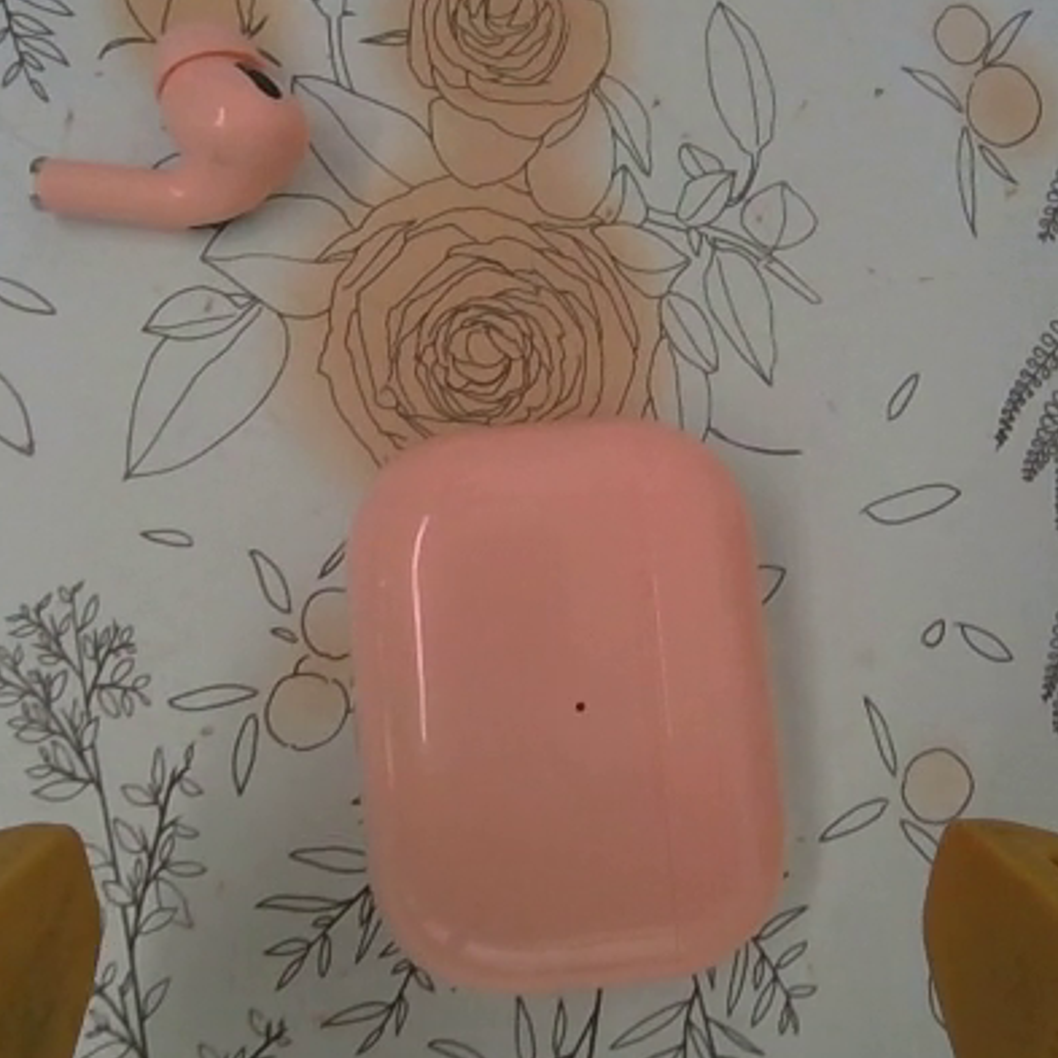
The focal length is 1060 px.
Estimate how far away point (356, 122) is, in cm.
13.2
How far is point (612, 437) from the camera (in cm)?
11.3
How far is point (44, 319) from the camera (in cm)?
12.5
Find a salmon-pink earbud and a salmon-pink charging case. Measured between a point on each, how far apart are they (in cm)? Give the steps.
Salmon-pink earbud: at (238, 127), depth ~ 11.6 cm
Salmon-pink charging case: at (572, 803), depth ~ 10.6 cm
Difference in the image plane ~ 8.0 cm
Depth difference = 11.6 - 10.6 = 1.0 cm
Straight-line distance = sqrt(difference in the image plane**2 + depth difference**2) = sqrt(8.0**2 + 1.0**2) = 8.1 cm
